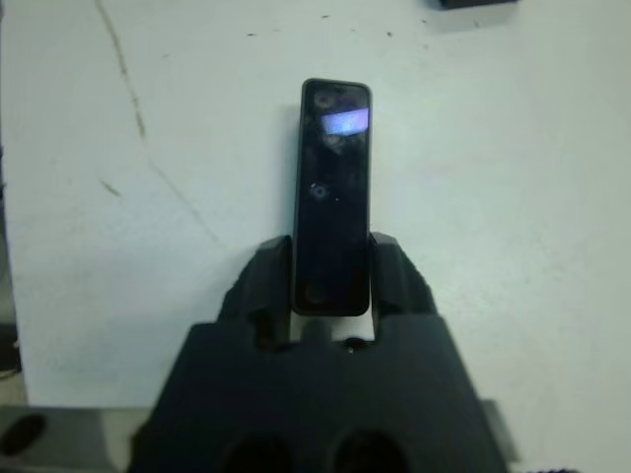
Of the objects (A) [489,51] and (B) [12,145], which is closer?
(B) [12,145]

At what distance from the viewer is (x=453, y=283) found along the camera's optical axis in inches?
4.94

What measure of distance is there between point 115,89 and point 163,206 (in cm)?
5.5

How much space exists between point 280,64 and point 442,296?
12.5 cm

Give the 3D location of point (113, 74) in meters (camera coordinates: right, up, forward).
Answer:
(-0.090, 0.075, 0.122)

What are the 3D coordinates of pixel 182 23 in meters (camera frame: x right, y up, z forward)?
(-0.064, 0.103, 0.129)

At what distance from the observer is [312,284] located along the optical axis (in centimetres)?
10.4

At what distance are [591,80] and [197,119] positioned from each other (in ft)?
0.656

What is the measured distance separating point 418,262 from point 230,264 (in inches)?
3.08

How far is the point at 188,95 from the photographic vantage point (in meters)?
0.124

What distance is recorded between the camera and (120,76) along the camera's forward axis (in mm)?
122

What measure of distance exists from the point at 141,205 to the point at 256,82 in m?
0.072

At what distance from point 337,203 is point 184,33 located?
0.106m

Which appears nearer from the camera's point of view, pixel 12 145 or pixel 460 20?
pixel 12 145

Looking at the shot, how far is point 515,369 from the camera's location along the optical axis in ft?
0.404

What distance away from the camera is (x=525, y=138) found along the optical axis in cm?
14.0

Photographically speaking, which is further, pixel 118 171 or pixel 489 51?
pixel 489 51

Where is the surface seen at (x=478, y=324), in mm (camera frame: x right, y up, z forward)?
(65, -31, 124)

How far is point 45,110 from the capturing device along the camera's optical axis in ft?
0.381

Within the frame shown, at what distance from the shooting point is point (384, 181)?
12.9cm

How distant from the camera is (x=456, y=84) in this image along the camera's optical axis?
0.459 feet
